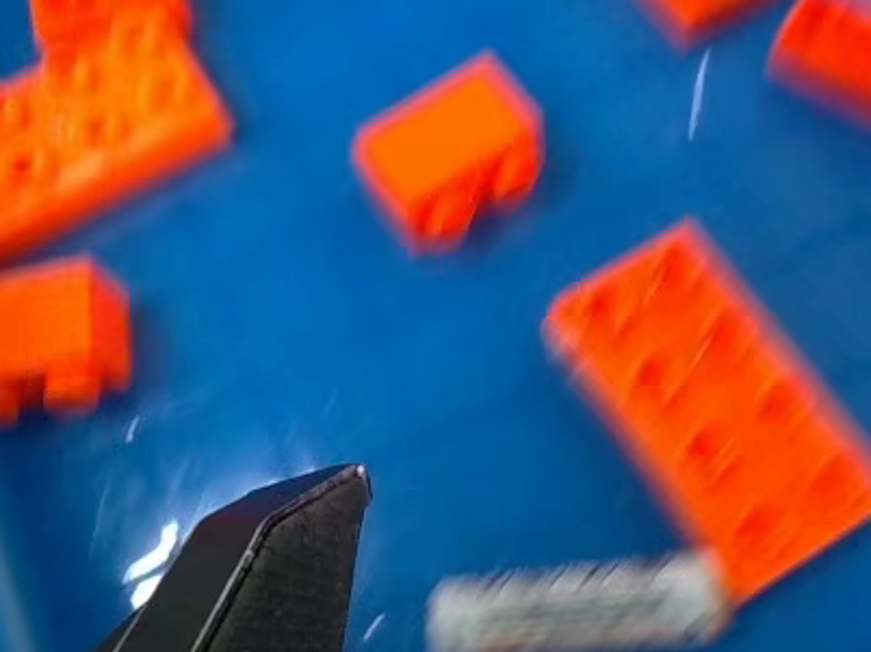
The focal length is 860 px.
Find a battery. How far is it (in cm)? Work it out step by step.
Position in the image: (573, 607)
Opposite edges: (425, 628), (727, 596)
Span in the image = sqrt((727 - 425)^2 + (628 - 596)^2) = 304 px
Actual span ≈ 5.1 cm
Depth = focal length * actual span / span in the image = 860 * 5.1 / 304 = 14.4 cm
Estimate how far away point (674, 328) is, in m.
0.154
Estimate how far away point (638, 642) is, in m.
0.141
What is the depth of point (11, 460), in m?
0.161
